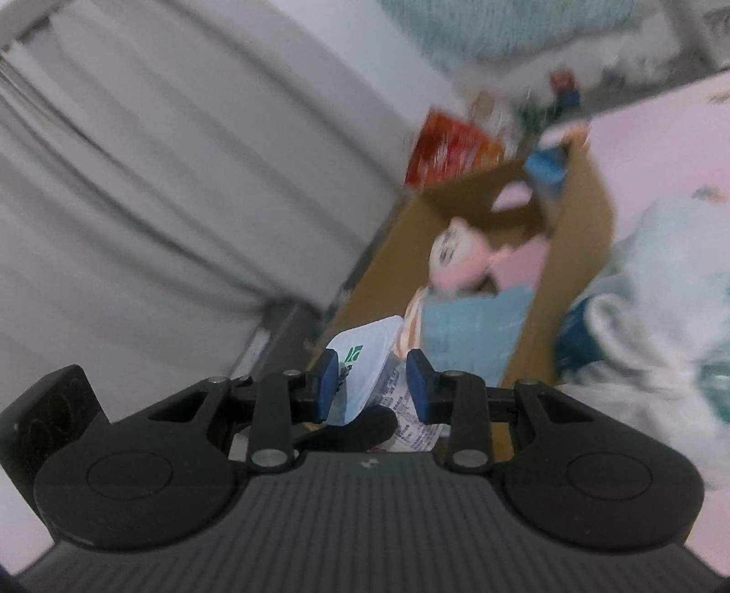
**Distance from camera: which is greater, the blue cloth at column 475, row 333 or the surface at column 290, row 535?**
The blue cloth at column 475, row 333

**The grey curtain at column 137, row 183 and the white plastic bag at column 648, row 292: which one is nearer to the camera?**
The white plastic bag

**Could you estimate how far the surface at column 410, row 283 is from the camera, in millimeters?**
554 millimeters

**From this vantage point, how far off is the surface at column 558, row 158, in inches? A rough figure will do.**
13 inches

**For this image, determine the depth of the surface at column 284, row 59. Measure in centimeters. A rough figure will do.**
132 centimeters

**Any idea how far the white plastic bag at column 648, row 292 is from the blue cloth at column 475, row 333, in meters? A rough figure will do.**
0.23 meters

